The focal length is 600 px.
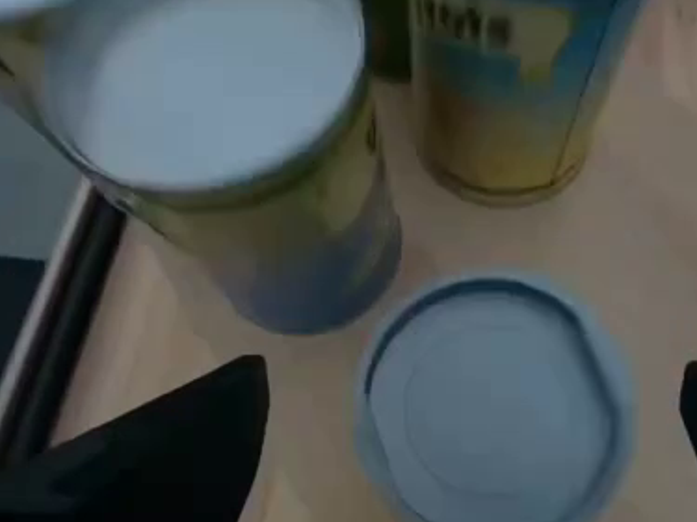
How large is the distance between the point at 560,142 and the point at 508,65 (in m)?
0.04

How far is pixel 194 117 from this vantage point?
0.409 feet

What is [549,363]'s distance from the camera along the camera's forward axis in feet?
0.45

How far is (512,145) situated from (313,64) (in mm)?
77

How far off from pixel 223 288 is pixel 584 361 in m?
0.10

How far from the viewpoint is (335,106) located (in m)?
0.12

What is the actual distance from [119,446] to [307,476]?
0.12m

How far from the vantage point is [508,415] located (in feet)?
0.44

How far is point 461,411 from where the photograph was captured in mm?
137

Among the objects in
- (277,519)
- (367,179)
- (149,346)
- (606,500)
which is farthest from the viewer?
(149,346)

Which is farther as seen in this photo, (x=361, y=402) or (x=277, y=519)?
(x=277, y=519)

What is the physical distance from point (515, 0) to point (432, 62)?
38mm

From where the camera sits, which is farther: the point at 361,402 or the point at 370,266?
the point at 370,266

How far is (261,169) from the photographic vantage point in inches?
4.64

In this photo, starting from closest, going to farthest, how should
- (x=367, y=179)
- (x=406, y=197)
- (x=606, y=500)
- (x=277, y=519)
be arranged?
(x=606, y=500) < (x=367, y=179) < (x=406, y=197) < (x=277, y=519)

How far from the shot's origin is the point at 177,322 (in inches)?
14.80

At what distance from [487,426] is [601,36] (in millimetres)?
97

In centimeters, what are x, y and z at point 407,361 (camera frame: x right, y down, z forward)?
(1.4, 2.4, 14.1)

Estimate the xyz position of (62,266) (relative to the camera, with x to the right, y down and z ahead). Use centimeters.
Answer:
(-16.9, 0.4, 38.8)

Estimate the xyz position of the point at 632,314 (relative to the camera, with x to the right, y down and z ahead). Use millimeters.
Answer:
(94, 18, 186)

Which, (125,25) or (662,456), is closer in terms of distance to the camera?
(125,25)

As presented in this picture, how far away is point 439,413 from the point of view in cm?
13.7

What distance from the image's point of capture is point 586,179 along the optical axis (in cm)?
21.0
